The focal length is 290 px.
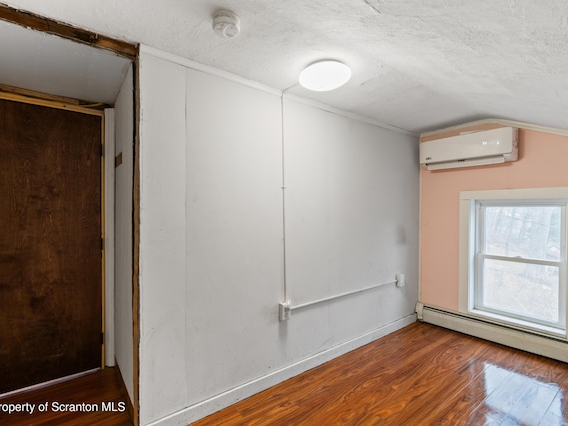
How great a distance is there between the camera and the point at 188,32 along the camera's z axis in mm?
1536

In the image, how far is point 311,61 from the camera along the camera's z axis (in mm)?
1858

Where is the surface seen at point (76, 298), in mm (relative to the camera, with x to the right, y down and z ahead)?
(-1695, 697, 2318)

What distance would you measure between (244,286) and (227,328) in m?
0.30

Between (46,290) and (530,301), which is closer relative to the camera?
(46,290)

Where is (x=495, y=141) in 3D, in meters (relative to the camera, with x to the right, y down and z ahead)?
(2.06, -0.70, 2.97)

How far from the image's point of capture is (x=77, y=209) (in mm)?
2326

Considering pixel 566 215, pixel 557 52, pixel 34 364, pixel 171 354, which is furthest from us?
pixel 566 215

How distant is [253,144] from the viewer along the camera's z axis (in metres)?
2.17

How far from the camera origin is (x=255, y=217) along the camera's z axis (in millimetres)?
2176

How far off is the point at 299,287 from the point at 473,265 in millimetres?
2175

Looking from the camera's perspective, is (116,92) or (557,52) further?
(116,92)

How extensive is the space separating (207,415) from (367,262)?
1.97m

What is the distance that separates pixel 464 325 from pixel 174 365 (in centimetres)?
302

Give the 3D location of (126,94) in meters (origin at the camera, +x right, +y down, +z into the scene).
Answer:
(-1.09, -0.82, 1.98)

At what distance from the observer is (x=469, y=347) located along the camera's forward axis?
297 centimetres

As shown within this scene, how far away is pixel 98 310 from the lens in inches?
95.3

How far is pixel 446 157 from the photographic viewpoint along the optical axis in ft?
10.8

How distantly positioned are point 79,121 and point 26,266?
1202 mm

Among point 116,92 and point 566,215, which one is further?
point 566,215

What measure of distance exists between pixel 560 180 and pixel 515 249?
0.77 meters

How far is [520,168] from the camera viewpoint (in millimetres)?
2977

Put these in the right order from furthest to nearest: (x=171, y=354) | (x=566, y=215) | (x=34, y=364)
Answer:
(x=566, y=215), (x=34, y=364), (x=171, y=354)
